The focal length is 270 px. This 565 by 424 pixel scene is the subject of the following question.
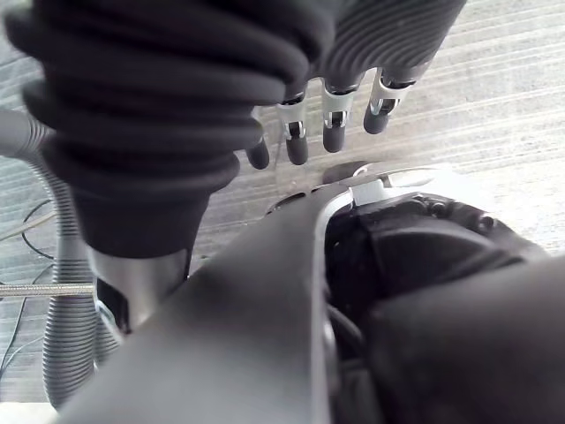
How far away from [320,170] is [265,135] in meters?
0.13

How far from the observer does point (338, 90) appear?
0.475ft

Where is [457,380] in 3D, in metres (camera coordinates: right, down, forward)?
(0.043, 0.037, 0.062)

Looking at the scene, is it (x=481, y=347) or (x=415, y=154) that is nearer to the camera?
(x=481, y=347)

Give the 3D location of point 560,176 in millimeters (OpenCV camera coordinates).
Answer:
(526, -85, 484)

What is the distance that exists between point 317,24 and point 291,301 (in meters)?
0.07

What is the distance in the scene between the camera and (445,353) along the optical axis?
0.07 metres

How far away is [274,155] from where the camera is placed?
560mm

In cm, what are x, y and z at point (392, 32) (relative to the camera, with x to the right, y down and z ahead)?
(3.4, -5.5, 7.7)

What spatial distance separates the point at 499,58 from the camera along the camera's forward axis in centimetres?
46.8

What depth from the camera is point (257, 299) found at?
0.06 meters

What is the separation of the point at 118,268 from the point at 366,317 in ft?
0.27

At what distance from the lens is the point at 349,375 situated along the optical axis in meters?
0.07

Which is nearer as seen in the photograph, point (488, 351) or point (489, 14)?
point (488, 351)

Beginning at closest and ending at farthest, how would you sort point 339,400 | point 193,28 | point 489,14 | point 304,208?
point 193,28 < point 339,400 < point 304,208 < point 489,14

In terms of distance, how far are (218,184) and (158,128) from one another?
0.065 feet

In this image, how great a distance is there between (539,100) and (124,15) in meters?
0.68

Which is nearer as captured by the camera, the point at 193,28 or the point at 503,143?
the point at 193,28

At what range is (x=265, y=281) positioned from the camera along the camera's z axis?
0.07m

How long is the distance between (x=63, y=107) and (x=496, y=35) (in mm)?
670

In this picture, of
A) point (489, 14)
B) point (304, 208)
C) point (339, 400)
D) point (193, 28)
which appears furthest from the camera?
point (489, 14)

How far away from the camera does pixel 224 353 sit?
0.05 metres

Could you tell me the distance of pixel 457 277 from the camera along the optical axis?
0.09 m
